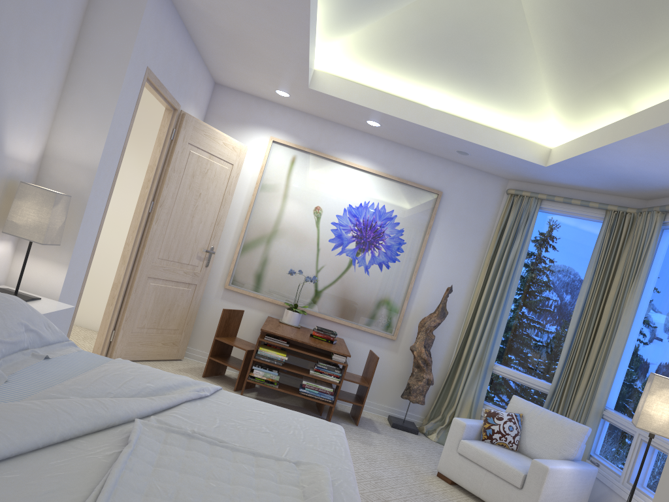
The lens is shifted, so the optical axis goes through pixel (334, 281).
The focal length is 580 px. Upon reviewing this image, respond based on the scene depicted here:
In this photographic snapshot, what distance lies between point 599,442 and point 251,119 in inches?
157

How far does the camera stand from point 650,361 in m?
4.16

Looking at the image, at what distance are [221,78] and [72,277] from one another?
2.49 m

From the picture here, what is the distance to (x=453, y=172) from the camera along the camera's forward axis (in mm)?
5442

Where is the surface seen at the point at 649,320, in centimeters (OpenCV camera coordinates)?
(235, 29, 431)

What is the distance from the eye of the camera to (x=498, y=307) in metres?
5.28

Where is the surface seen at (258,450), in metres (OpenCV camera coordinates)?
(-0.28, 0.62, 2.12)

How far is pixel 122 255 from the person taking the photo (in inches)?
173

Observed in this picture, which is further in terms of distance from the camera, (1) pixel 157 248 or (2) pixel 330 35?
(1) pixel 157 248

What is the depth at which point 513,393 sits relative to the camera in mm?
5125

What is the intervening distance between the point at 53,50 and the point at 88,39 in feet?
0.88

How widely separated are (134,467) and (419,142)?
4.13 metres

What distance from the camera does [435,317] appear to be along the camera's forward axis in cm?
529

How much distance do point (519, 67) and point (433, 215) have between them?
158 cm

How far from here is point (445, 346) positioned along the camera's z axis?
5522 mm

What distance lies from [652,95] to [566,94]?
80 centimetres

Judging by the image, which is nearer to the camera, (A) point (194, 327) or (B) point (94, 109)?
(B) point (94, 109)

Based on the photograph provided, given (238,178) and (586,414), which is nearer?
(586,414)

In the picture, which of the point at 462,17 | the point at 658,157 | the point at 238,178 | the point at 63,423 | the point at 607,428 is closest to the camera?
the point at 63,423

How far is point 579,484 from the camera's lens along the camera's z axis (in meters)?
3.86

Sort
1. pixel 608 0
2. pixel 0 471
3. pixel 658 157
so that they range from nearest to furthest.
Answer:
pixel 0 471
pixel 608 0
pixel 658 157

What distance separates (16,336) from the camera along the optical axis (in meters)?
2.34

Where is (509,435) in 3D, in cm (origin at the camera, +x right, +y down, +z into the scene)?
(125, 110, 415)
